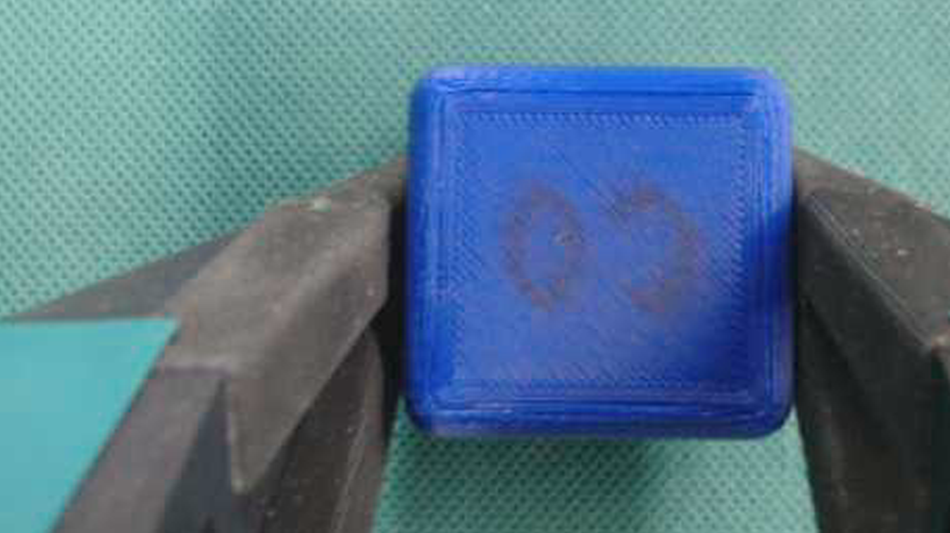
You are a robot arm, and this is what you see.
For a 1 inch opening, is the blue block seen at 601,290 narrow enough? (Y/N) N.
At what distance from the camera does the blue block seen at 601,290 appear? The blue block seen at 601,290 sits 5 inches from the camera.
